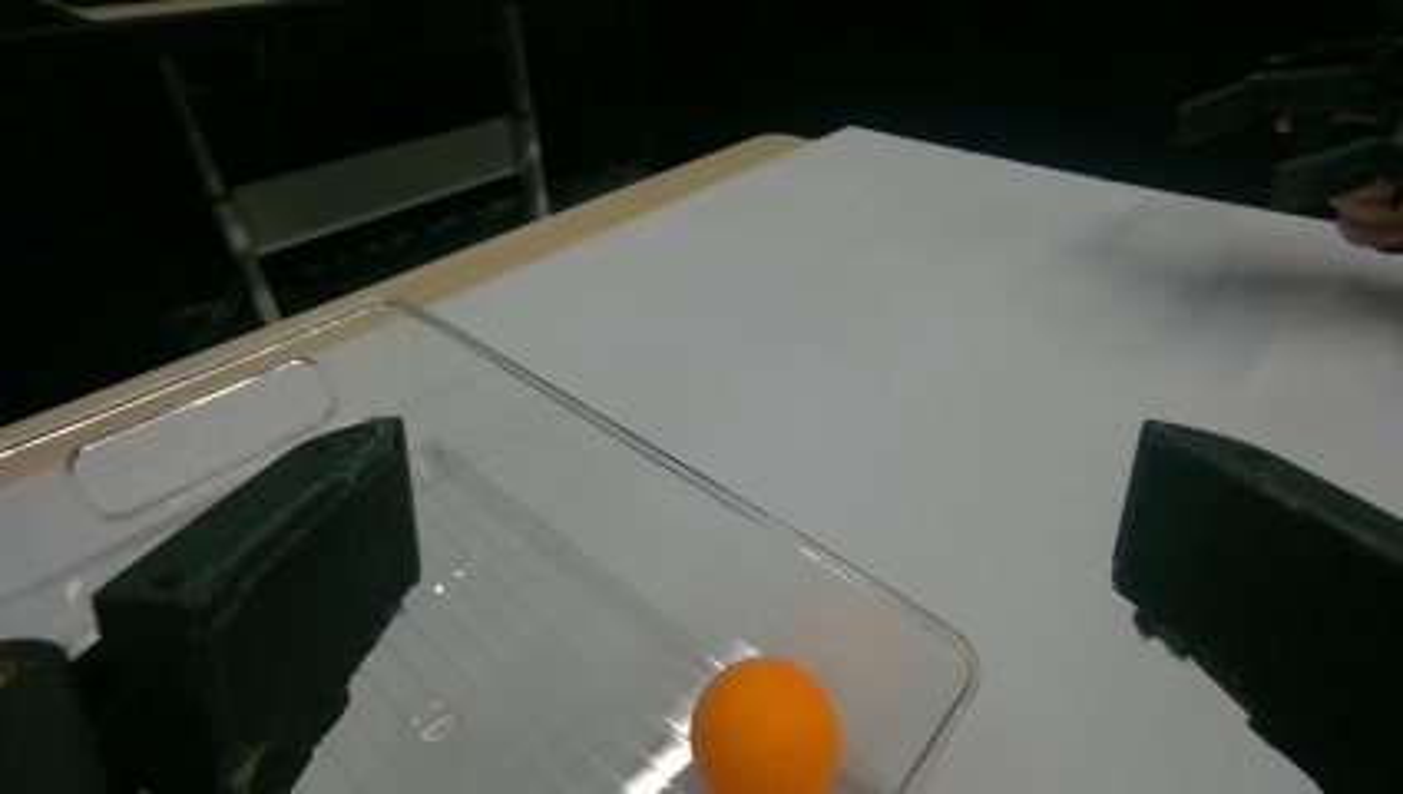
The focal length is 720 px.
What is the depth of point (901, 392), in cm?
37.5
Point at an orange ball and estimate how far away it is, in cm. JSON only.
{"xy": [766, 742], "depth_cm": 18.0}
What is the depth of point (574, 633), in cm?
25.4
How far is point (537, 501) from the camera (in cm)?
30.7
